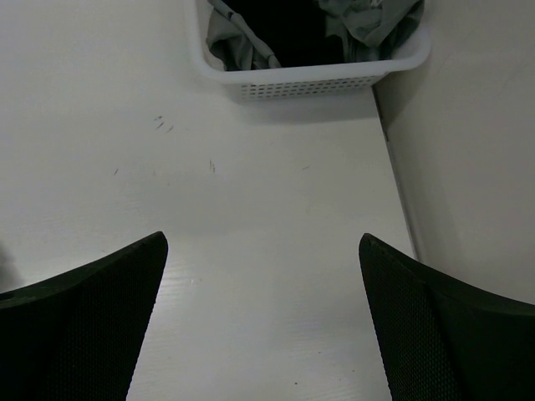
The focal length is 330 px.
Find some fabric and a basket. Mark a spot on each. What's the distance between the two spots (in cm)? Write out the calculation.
Fabric: at (231, 41), depth: about 39.0 cm
Basket: at (370, 70), depth: about 35.1 cm
Difference in the image plane: about 16.3 cm
Depth difference = 39.0 - 35.1 = 3.9 cm
Distance = sqrt(difference in the image plane^2 + depth difference^2) = sqrt(16.3^2 + 3.9^2) = 16.8 cm
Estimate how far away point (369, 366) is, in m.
0.362
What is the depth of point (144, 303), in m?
0.124
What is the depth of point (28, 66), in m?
0.431
